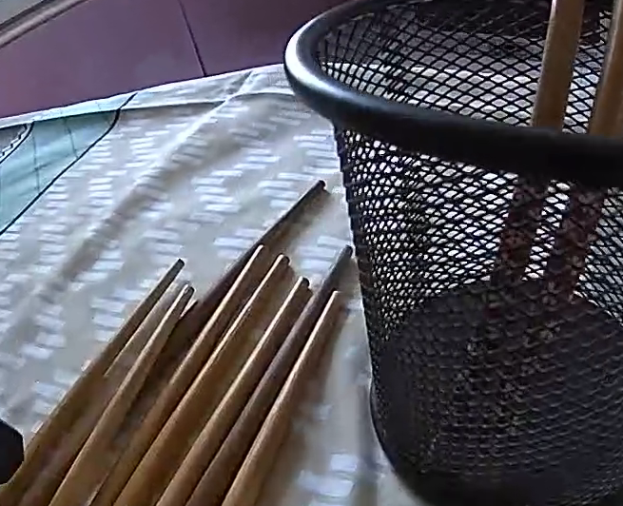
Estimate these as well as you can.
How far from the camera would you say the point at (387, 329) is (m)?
0.119 m
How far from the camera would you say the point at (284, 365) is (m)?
0.177 m
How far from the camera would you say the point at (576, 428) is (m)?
0.103 m
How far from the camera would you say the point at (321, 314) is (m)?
0.192 m
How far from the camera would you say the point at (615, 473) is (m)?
0.115 m
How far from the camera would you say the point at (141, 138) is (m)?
0.344 m
